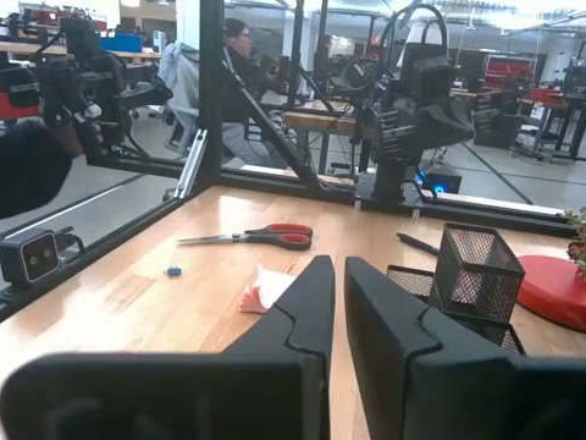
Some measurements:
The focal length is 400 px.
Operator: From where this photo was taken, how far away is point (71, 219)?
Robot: approximately 258.7 centimeters
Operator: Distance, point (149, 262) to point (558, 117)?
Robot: approximately 486.7 centimeters
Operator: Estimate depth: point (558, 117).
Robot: approximately 412.4 centimeters
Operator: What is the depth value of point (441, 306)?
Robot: approximately 38.5 centimeters
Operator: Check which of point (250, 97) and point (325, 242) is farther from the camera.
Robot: point (250, 97)
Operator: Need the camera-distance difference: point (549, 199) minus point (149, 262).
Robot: approximately 267.1 centimeters
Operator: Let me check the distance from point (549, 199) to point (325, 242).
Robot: approximately 330.1 centimeters
